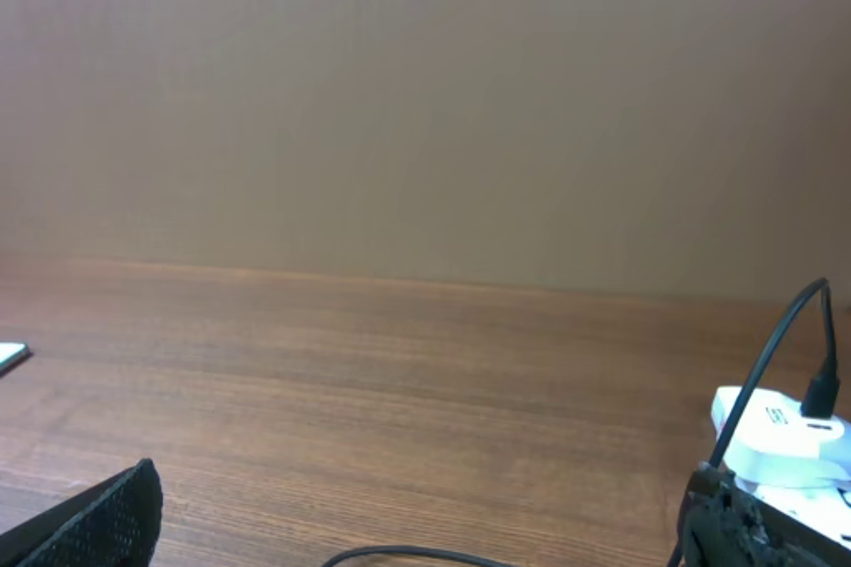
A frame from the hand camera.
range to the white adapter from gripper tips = 29.3 cm.
